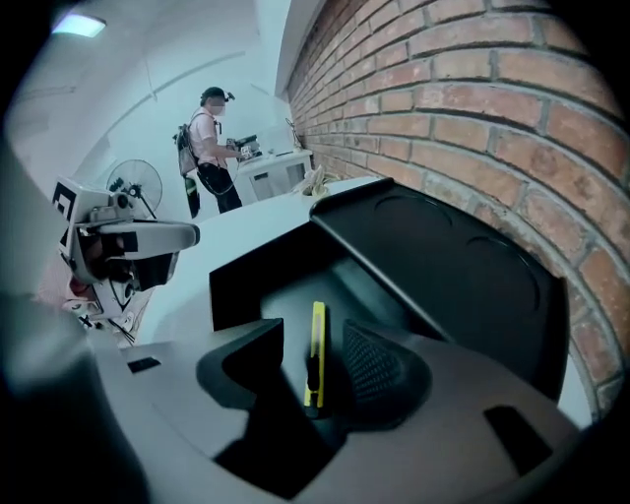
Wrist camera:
point x=349, y=204 depth value (inches):
7
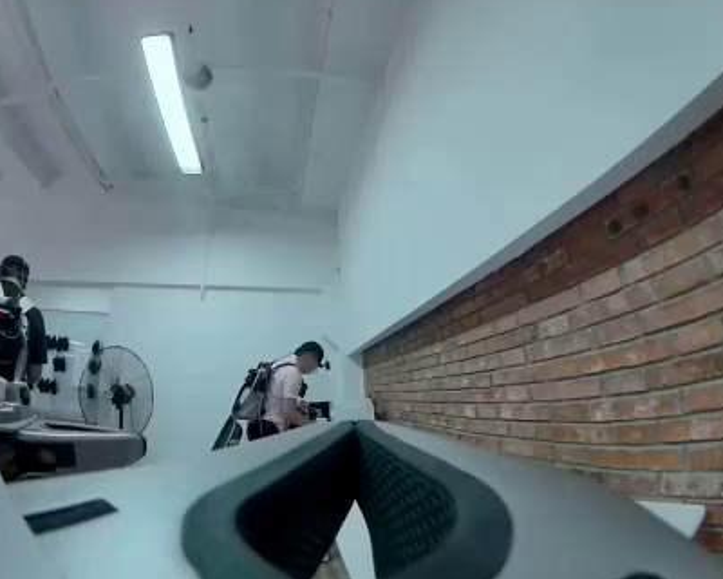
point x=170, y=373 depth value (inches):
89
